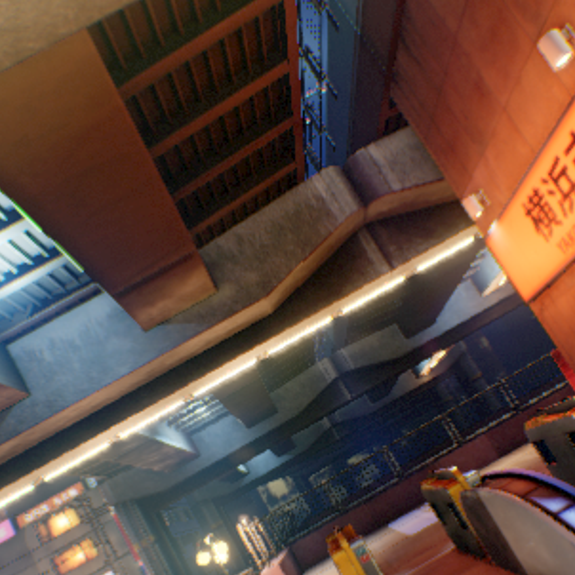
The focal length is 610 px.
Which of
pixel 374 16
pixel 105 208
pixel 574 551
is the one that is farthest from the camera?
pixel 374 16

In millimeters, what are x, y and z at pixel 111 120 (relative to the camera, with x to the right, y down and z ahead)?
(-2437, -2190, 9103)

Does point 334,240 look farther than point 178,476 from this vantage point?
No

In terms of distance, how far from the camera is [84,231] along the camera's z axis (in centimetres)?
1087

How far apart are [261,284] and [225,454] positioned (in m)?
22.6

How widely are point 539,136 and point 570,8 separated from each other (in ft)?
6.82

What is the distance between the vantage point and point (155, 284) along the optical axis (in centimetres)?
1392

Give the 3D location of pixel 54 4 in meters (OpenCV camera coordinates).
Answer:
(-2.13, -2.49, 6.23)

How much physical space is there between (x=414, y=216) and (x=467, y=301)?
72.0 ft

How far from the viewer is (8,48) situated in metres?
6.33

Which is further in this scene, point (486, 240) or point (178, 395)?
point (178, 395)

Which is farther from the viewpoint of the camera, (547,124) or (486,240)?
(486,240)

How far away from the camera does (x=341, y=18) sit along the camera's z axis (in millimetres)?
15582

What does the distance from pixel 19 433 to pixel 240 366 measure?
6113mm

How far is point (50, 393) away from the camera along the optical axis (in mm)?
15214

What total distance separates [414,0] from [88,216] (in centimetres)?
697

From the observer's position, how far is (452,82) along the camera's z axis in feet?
39.7

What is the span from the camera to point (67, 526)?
46.8 meters

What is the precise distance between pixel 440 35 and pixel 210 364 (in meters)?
9.47

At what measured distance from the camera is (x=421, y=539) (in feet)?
38.2

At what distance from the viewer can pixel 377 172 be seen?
16.8 meters

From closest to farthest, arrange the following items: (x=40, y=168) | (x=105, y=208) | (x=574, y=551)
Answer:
1. (x=574, y=551)
2. (x=40, y=168)
3. (x=105, y=208)

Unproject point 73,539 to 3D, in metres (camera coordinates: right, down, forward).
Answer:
(-17.13, 20.25, 45.84)
